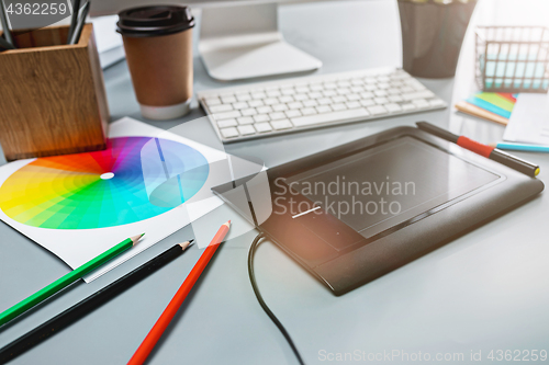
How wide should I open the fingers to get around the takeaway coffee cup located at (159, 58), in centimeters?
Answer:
approx. 6.5 centimeters
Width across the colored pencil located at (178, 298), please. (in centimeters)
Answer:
approx. 0.7 centimeters
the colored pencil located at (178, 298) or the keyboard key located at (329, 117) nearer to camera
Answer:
the colored pencil
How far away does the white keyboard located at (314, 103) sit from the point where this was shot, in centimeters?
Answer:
approx. 64.5 centimeters
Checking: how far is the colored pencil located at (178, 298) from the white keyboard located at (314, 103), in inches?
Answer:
approx. 11.9 inches
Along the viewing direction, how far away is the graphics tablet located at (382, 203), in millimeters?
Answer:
approx. 481 millimeters
